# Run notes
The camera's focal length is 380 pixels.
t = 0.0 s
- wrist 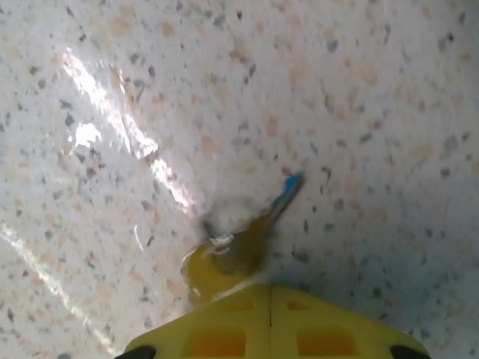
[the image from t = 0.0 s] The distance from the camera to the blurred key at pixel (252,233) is 9.0 centimeters.
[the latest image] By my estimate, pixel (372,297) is 9.0 centimeters from the camera.
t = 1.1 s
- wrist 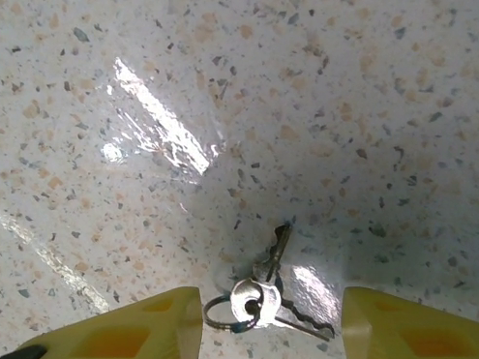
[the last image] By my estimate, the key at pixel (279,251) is 10.3 centimeters from the camera.
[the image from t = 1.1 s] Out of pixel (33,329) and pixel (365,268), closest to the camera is pixel (365,268).
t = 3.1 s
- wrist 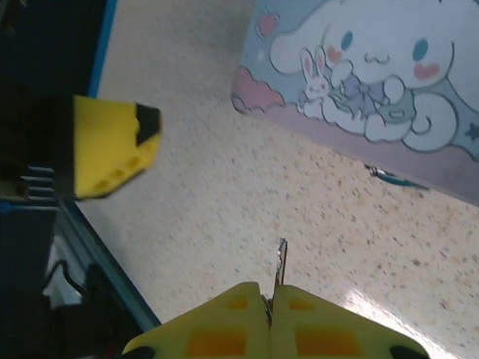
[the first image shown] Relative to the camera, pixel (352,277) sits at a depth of 9.0 centimeters.
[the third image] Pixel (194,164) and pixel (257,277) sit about 13.6 centimeters from each other.
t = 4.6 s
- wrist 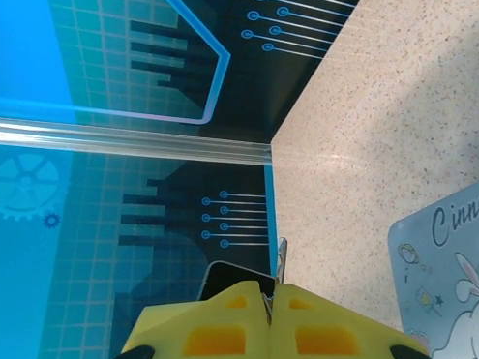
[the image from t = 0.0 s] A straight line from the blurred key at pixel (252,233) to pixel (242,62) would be 3.9 centimeters long.
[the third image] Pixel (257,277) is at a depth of 29.9 centimeters.
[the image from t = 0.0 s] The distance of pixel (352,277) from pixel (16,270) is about 8.6 centimeters.
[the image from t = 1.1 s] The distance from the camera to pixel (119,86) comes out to 9.9 centimeters.
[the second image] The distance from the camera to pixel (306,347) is 11.0 centimeters.
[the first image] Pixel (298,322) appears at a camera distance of 7.3 centimeters.
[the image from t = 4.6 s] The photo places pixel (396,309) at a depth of 37.4 centimeters.
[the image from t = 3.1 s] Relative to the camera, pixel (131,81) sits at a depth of 52.0 centimeters.
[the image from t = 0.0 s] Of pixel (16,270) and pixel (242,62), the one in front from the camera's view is pixel (242,62).
